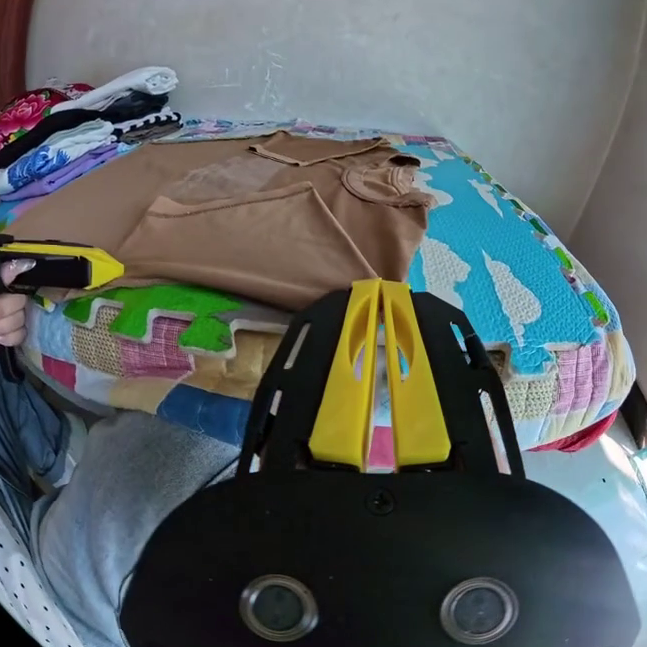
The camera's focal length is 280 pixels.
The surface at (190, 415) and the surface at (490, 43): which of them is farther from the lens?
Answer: The surface at (490, 43) is farther.
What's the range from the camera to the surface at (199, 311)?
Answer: Roughly 26.5 centimetres.
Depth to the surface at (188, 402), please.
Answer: Approximately 25.8 centimetres.
